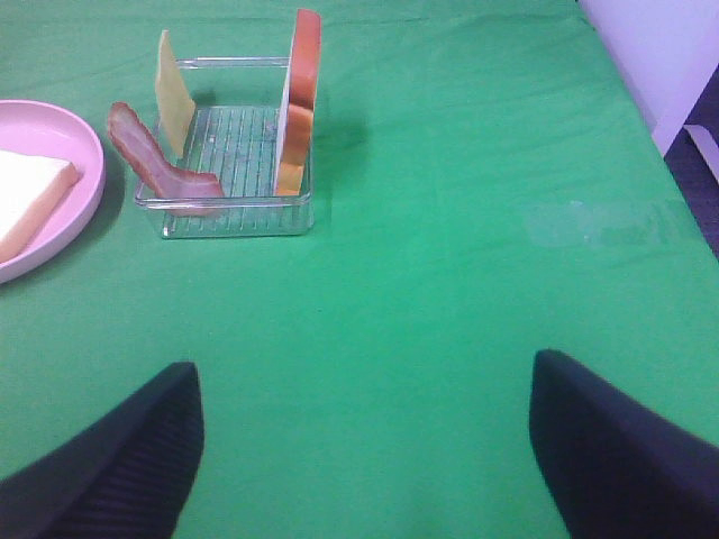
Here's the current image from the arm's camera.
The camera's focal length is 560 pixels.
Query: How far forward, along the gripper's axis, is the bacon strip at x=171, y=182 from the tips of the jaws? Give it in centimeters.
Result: 36.1 cm forward.
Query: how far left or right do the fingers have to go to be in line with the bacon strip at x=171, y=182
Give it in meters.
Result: For the bacon strip at x=171, y=182: 0.149 m left.
